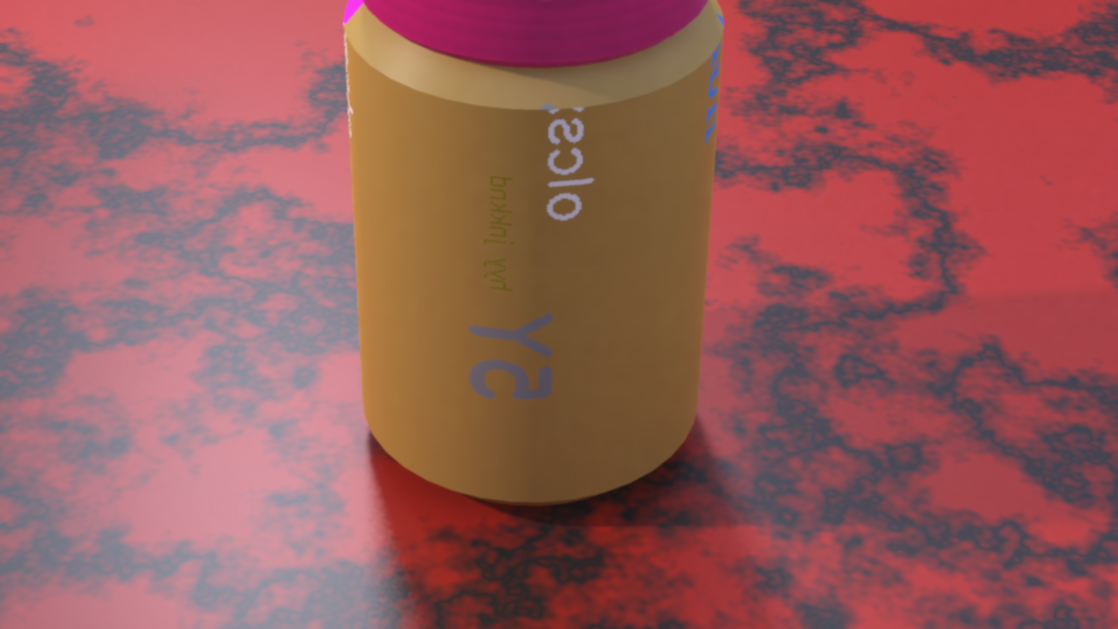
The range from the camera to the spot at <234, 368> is 416 millimeters.
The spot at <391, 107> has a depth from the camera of 337 millimeters.
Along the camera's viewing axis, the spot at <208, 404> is 406 millimeters out.
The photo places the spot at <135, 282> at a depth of 440 millimeters.
